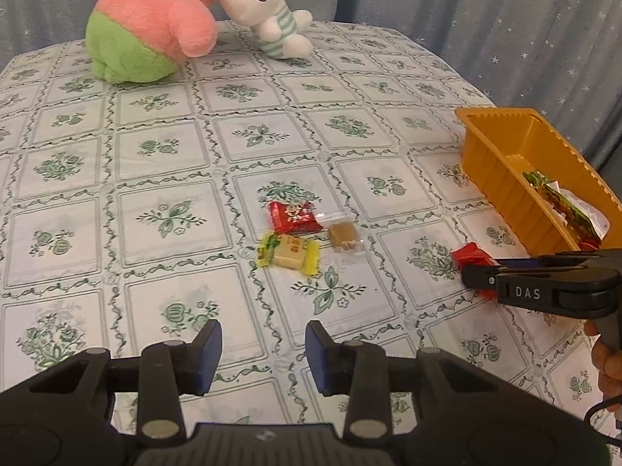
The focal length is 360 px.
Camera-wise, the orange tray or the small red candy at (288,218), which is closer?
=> The small red candy.
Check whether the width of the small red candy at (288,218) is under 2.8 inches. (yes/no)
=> Yes.
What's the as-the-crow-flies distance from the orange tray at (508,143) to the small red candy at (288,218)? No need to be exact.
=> 14 inches.
